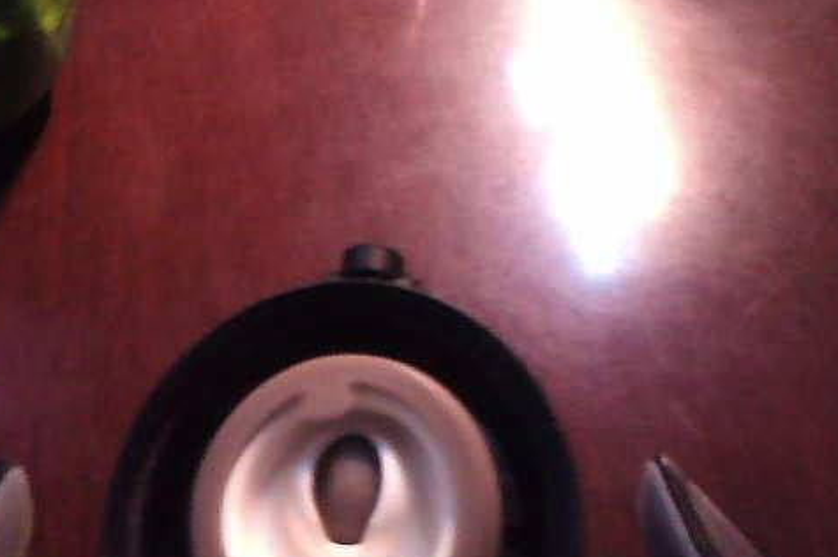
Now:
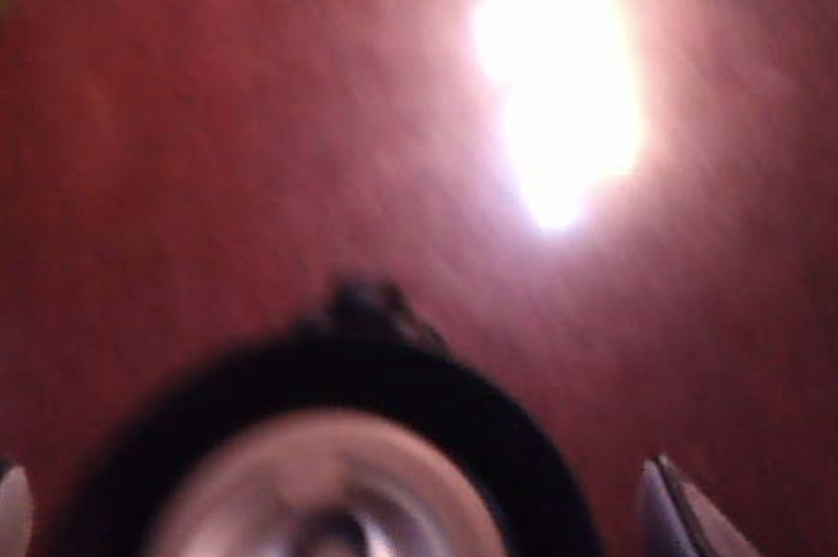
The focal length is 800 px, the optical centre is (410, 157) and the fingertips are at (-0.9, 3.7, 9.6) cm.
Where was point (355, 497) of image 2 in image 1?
[370, 419]
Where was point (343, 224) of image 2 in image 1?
[360, 224]
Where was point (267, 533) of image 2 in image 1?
[297, 451]
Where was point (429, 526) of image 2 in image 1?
[431, 442]
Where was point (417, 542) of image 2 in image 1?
[421, 458]
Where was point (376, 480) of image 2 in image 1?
[388, 404]
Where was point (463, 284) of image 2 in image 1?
[466, 270]
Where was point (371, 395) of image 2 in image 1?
[383, 342]
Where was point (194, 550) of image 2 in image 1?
[239, 471]
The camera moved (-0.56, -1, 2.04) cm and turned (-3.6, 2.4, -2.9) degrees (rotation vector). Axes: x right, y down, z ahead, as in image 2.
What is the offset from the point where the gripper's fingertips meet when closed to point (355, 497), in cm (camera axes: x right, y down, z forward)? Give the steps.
In image 1: (370, 419)
Lens distortion: small
With the camera's turn undone = (370, 419) rotated by (3.6, -2.4, 2.9) degrees = (326, 362)
Shift in y = 362 - 497 = -135 px
Pixels from centre = 362 - 157 = 205 px
Depth = (focal length × move down - pixels from centre × move ahead) / shift = (800 × (-1) - 205 × 2.04) / (-135) = (-800 - 418.2) / (-135) = -1218.2 / (-135) = 9.0 cm
Right of the camera = (x - centre x) × depth / focal length = (355 - 410) × 9.0 / 800 = -0.6 cm
Down from the camera = (y - centre y) × depth / focal length = (497 - 157) × 9.0 / 800 = 3.8 cm
From the fingertips = (right, down, depth) - fingertips = (-0.6, 3.8, 9.0) - (-0.9, 3.7, 9.6) = (0.3, 0.1, -0.6) cm
If I closed now, would that point be between the fingertips? yes
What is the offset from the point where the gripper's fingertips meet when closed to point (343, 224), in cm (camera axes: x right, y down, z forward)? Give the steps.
In image 1: (360, 224)
Lens distortion: small
With the camera's turn undone = (360, 224) rotated by (3.6, -2.4, 2.9) degrees = (324, 170)
Shift in y = 170 - 224 = -54 px
Pixels from centre = 170 - 157 = 13 px
Depth = (focal length × move down - pixels from centre × move ahead) / shift = (800 × (-1) - 13 × 2.04) / (-54) = (-800 - 26.52) / (-54) = -826.52 / (-54) = 15.3 cm
Right of the camera = (x - centre x) × depth / focal length = (343 - 410) × 15.3 / 800 = -1.3 cm
Down from the camera = (y - centre y) × depth / focal length = (224 - 157) × 15.3 / 800 = 1.3 cm
From the fingertips = (right, down, depth) - fingertips = (-1.3, 1.3, 15.3) - (-0.9, 3.7, 9.6) = (-0.4, -2.4, 5.7) cm
If I closed now, would that point be between the fingertips? no
